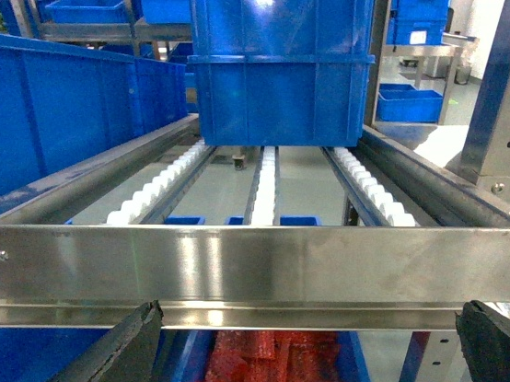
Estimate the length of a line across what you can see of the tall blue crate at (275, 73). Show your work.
Actual size ≈ 31.7 cm
Edges: (196, 73), (367, 73)
Size in the image = 367 - 196 = 171 px
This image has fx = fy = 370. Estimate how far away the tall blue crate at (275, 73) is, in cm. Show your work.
Distance from the camera = focal length · actual size / size in the image = 370 · 31.7 / 171 = 68.6 cm
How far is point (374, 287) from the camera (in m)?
0.301
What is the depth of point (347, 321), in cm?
31.6
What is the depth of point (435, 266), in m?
0.293
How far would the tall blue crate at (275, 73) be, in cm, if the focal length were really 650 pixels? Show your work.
Distance from the camera = focal length · actual size / size in the image = 650 · 31.7 / 171 = 120.5 cm
